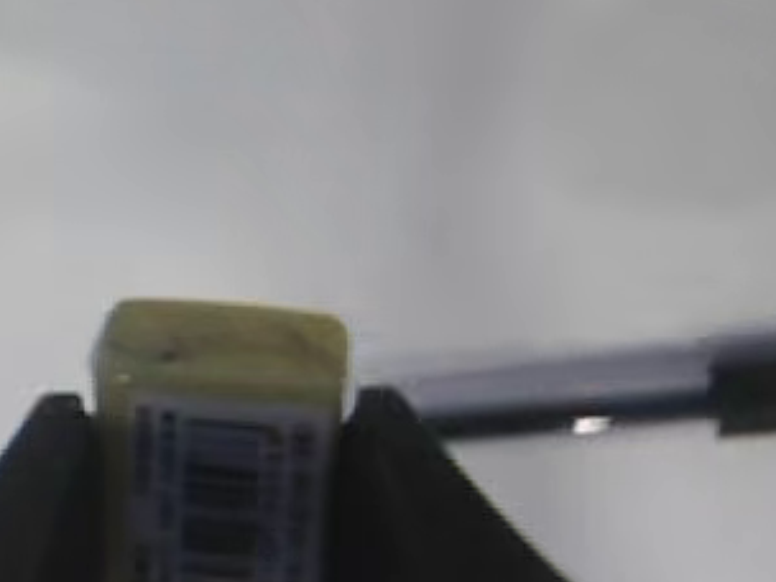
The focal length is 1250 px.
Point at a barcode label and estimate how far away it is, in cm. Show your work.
Position in the image: (225, 514)
Edge pixels: (129, 514), (323, 525)
Size in pixels = √((323 − 129)² + (525 − 514)²) = 194 px
Actual size ≈ 1.7 cm
Depth = focal length × actual size ÷ size in pixels = 1250 × 1.7 ÷ 194 = 11.0 cm
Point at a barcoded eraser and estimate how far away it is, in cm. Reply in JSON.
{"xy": [220, 394], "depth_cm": 10.7}
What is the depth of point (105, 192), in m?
0.20
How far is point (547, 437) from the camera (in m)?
0.20
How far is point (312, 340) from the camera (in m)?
0.11
